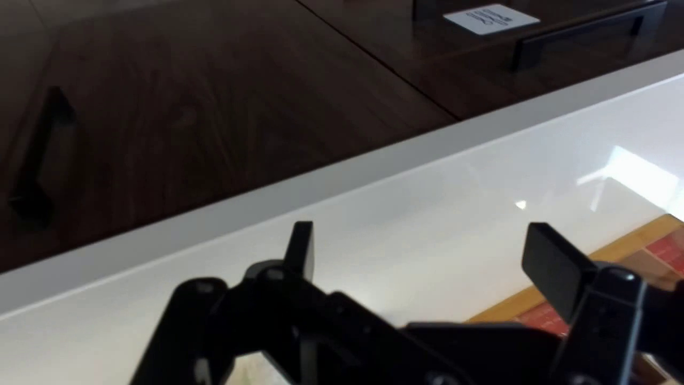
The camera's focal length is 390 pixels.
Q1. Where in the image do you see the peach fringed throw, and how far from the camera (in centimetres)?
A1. I don't see any peach fringed throw in this image.

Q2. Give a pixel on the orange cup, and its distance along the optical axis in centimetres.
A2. This photo doesn't show any orange cup.

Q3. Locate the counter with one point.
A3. (x=455, y=208)

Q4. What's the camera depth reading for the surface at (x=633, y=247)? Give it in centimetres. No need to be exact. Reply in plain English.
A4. It's about 52cm away.

